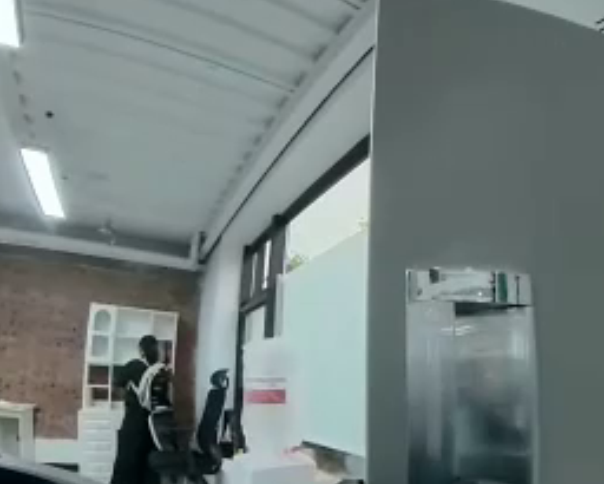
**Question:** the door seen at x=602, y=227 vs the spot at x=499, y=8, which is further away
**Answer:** spot at x=499, y=8

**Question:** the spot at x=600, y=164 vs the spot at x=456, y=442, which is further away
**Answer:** spot at x=600, y=164

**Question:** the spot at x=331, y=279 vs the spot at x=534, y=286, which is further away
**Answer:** spot at x=331, y=279

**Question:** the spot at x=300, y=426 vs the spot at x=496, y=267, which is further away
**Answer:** spot at x=300, y=426

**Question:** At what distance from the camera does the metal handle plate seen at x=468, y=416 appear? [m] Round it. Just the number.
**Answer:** 0.09

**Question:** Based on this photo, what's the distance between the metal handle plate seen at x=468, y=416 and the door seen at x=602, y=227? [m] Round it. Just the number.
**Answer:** 0.09

